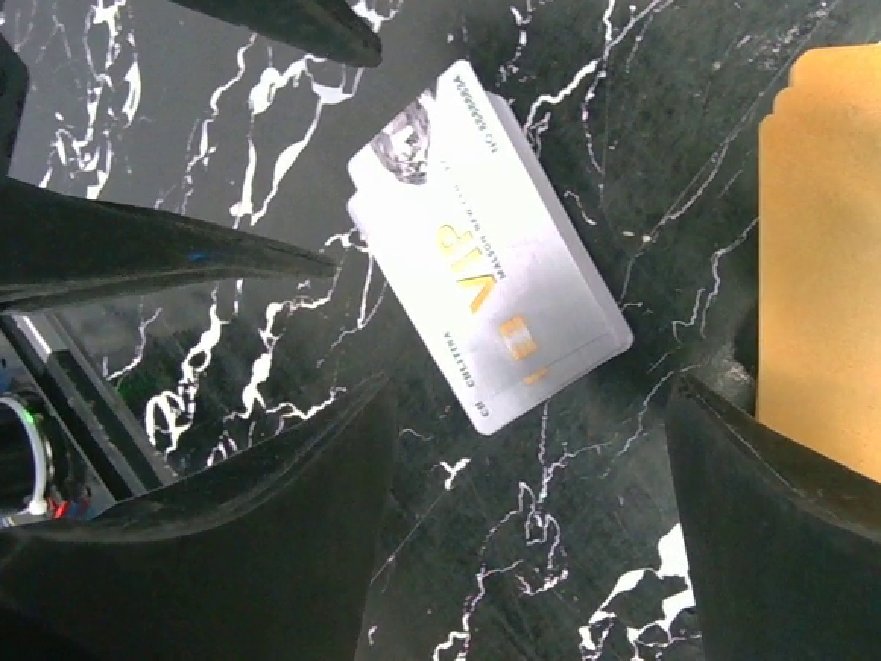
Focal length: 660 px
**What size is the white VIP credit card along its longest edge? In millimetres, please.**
around 93 millimeters

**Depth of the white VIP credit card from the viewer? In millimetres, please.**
around 188 millimeters

